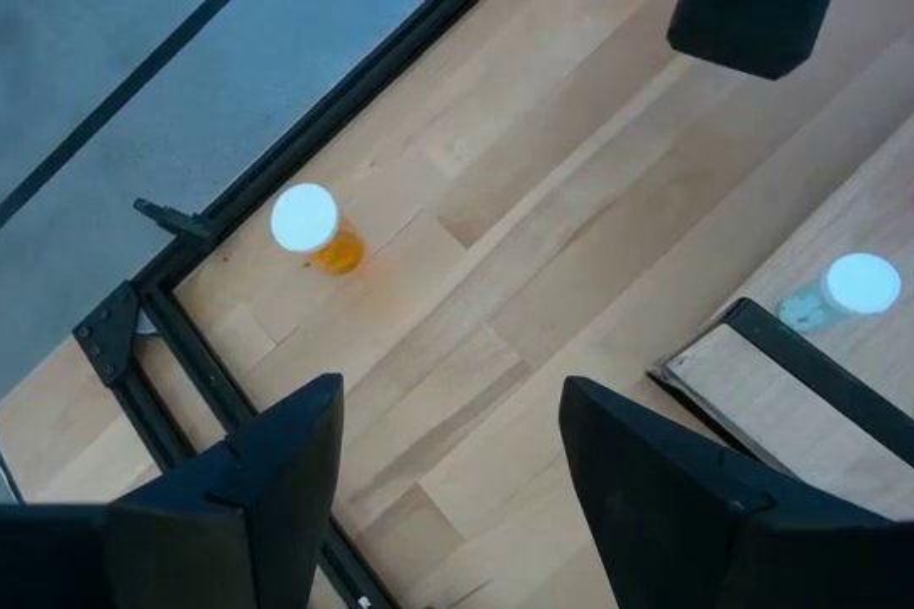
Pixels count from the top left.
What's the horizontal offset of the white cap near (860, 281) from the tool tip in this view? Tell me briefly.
Estimate: 0.183 m to the right.
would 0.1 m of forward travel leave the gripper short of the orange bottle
yes
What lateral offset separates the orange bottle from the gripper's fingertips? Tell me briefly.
Something like 0.067 m to the left.
